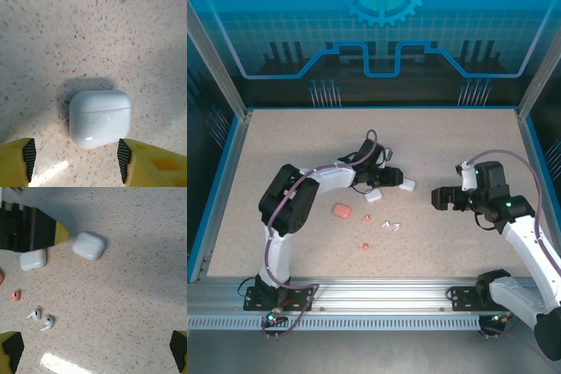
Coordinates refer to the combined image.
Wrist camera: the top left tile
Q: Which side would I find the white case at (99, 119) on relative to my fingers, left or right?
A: Easy: right.
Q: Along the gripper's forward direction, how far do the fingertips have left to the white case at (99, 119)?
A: About 1 in along the axis.
